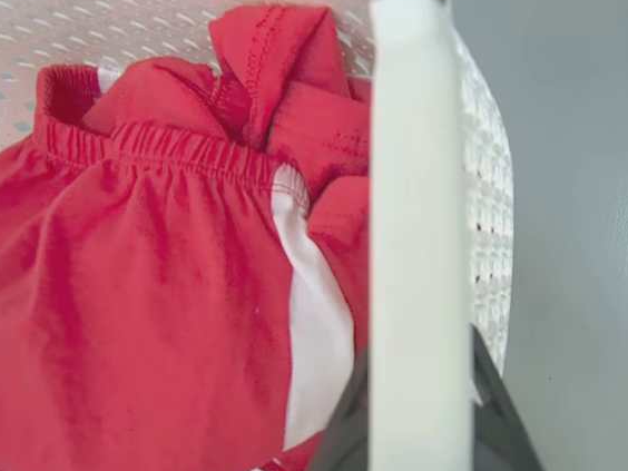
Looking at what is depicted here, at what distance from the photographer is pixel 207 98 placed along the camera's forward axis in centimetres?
18.4

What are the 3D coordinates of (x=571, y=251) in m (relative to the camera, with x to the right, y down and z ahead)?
(0.166, 0.009, 0.333)

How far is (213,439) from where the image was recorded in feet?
0.525

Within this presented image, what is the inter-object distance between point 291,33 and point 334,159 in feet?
0.123

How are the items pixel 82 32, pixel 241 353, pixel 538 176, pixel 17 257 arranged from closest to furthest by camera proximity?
pixel 241 353, pixel 17 257, pixel 82 32, pixel 538 176

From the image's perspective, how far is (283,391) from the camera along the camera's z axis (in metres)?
0.158

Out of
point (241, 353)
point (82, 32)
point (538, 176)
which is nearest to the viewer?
point (241, 353)

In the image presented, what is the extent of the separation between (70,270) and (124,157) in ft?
0.122

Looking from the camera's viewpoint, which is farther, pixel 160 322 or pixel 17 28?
pixel 17 28

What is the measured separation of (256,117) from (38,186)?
9.2cm

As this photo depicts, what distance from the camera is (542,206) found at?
34.0 centimetres

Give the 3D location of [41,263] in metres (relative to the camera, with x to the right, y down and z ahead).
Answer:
(-0.078, 0.009, 0.174)

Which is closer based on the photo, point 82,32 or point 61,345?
point 61,345

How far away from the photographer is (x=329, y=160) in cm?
17.0

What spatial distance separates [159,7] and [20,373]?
123 millimetres

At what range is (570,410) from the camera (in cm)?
33.5

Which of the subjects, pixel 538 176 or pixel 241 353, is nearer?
pixel 241 353

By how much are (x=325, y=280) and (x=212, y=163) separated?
4.8 cm

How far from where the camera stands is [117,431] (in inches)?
6.61

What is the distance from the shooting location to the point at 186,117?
0.588 ft

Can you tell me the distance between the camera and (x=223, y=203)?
0.166 meters

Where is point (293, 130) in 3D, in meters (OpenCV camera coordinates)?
(-0.005, -0.031, 0.172)

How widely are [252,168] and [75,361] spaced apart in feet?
0.254
